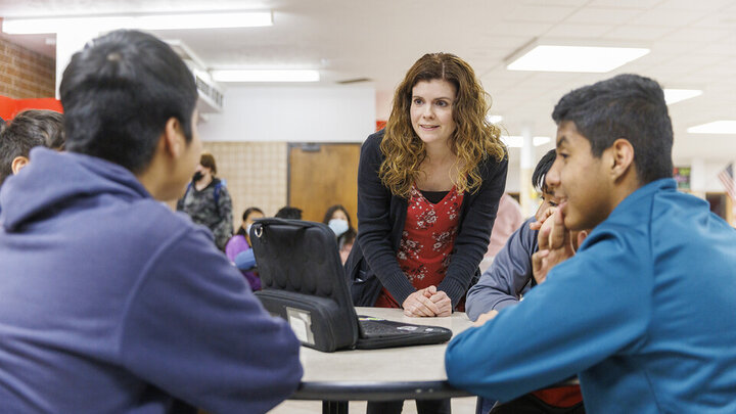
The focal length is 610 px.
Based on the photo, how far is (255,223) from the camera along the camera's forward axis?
4.52ft

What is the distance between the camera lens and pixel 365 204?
2021 mm

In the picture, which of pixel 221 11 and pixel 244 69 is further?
pixel 244 69

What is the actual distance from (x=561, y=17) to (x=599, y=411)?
218 inches

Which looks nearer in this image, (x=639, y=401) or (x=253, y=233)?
(x=639, y=401)

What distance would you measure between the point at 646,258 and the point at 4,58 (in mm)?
7634

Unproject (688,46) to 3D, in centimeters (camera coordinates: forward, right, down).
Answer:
(675, 354, -177)

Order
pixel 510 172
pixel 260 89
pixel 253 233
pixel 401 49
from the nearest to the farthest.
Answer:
pixel 253 233 → pixel 401 49 → pixel 260 89 → pixel 510 172

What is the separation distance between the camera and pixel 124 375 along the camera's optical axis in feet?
2.64

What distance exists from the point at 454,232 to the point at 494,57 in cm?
577

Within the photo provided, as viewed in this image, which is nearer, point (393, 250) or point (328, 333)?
point (328, 333)

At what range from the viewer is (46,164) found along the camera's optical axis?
2.70 feet

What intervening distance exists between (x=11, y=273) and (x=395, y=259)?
4.14 ft

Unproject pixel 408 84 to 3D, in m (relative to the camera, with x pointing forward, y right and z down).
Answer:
(2.08, 0.14, -0.42)

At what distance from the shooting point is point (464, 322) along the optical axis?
5.17 feet

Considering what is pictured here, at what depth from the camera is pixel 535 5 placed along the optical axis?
5543 mm

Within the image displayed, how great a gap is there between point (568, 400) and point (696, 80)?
8.05m

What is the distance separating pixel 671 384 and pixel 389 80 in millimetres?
8334

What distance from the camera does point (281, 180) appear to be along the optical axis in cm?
934

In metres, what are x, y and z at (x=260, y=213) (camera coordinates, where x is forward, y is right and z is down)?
(6.36, -1.12, 0.06)

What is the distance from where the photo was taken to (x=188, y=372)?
0.81 meters

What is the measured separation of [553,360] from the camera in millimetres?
888

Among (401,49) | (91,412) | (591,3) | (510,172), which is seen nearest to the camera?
(91,412)
